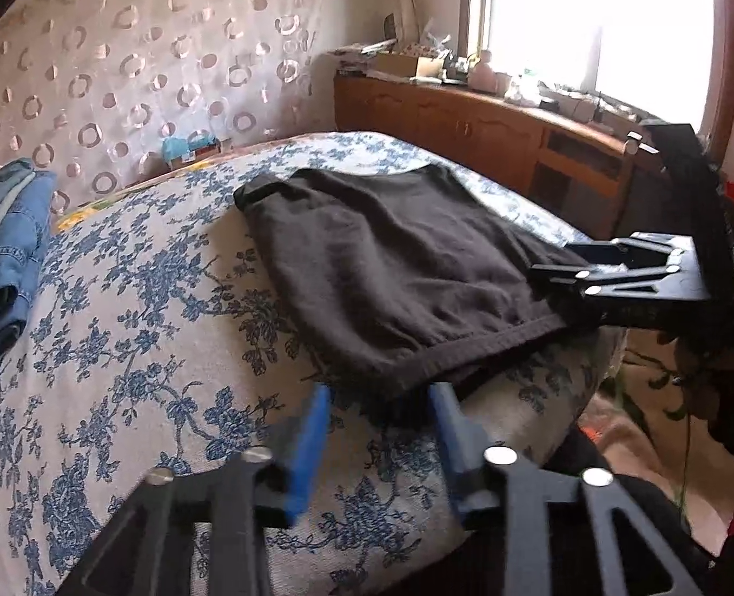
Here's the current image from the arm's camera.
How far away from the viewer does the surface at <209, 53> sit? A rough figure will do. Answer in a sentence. The surface at <209, 53> lies at roughly 1.4 metres from the camera.
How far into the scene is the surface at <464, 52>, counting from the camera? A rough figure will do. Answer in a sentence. The camera sees the surface at <464, 52> at a depth of 1.5 metres.
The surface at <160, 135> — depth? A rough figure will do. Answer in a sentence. The estimated depth of the surface at <160, 135> from the camera is 1.5 metres.
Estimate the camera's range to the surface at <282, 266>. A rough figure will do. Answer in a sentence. The surface at <282, 266> lies at roughly 0.2 metres from the camera.
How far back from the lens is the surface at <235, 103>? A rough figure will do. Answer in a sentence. From the lens, the surface at <235, 103> is about 1.6 metres away.
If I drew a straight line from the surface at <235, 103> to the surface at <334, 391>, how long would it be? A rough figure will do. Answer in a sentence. The segment joining the surface at <235, 103> and the surface at <334, 391> has a length of 2.0 metres.
